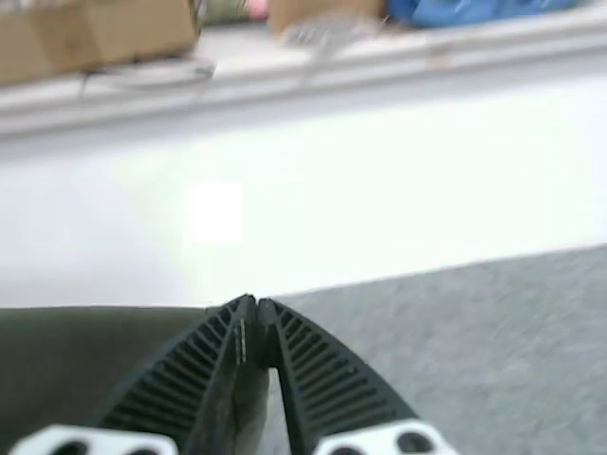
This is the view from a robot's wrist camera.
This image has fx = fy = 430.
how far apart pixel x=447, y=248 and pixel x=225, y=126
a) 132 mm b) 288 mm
b
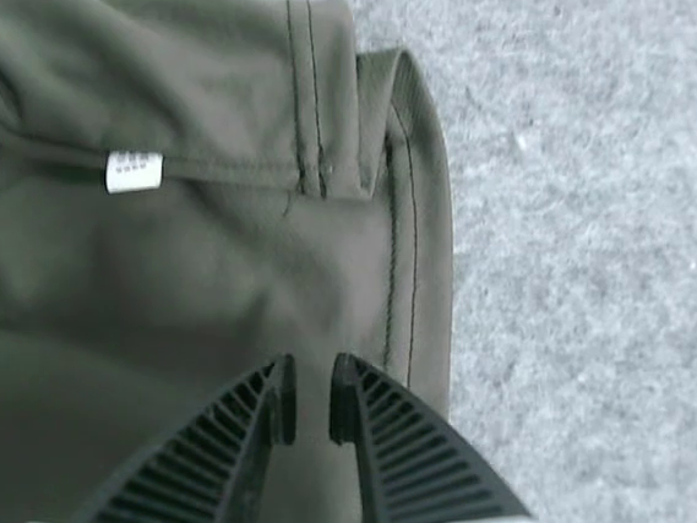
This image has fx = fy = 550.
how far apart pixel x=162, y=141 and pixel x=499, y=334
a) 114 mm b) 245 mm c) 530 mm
a
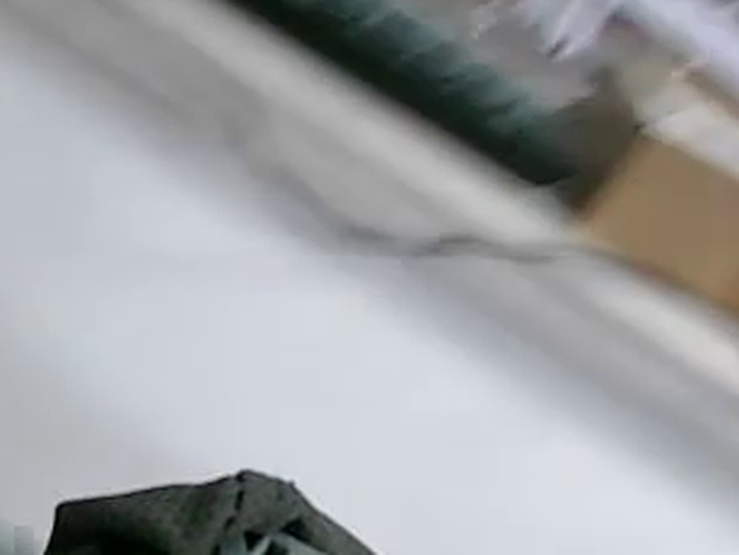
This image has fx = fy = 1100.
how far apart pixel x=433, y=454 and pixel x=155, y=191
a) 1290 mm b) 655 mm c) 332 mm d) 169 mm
d
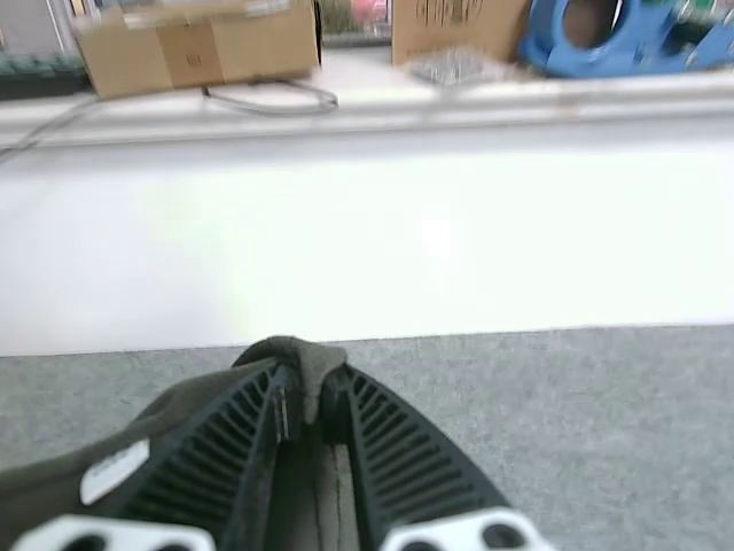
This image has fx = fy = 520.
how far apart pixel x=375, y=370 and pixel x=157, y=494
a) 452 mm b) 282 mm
a
